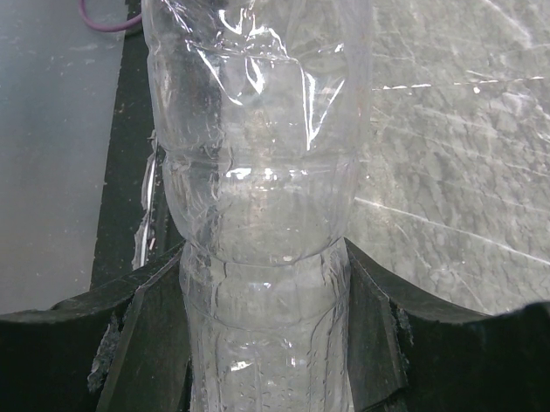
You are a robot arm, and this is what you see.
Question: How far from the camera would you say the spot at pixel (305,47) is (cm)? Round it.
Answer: 11 cm

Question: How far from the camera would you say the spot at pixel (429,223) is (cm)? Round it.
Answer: 30 cm

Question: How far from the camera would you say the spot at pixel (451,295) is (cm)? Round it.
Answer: 28 cm

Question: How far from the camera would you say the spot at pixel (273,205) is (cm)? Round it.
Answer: 11 cm

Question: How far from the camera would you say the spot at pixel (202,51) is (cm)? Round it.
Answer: 10 cm

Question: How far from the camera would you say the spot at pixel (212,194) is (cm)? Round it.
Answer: 11 cm

